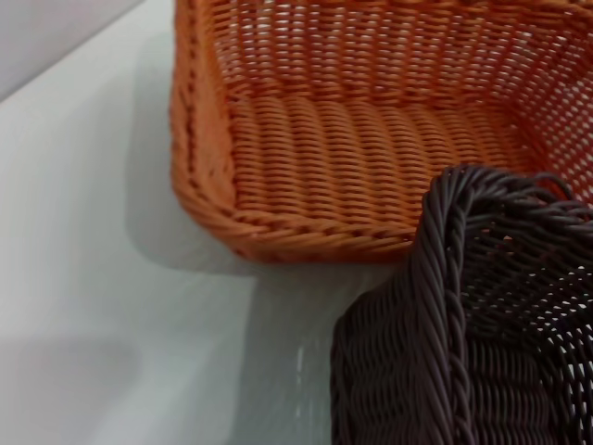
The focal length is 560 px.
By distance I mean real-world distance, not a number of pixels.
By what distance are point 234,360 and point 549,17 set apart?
329mm

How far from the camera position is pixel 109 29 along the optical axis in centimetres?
42.3

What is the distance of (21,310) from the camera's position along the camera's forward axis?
31.2 cm

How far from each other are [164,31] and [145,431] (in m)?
0.30

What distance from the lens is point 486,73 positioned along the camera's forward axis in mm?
443

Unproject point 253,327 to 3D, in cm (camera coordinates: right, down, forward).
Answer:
(-2.2, 6.0, 33.1)

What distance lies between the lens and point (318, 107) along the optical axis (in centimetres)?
41.7

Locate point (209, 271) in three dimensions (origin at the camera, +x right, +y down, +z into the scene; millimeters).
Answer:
(-49, 28, 345)

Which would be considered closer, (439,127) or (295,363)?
(295,363)

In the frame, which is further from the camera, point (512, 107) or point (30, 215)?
point (512, 107)

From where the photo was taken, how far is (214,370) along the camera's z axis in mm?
313

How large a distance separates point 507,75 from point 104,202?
0.32m

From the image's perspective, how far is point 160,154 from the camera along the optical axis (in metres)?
0.38

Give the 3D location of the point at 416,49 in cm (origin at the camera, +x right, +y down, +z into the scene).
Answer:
(9.3, -13.0, 42.1)

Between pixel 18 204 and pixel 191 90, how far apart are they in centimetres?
13.3

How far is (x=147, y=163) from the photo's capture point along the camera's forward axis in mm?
378

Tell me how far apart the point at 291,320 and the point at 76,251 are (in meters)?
0.13

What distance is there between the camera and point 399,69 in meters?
0.43

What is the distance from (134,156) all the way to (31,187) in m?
0.07

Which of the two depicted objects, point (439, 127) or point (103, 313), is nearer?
point (103, 313)

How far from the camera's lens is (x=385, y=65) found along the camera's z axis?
1.393ft
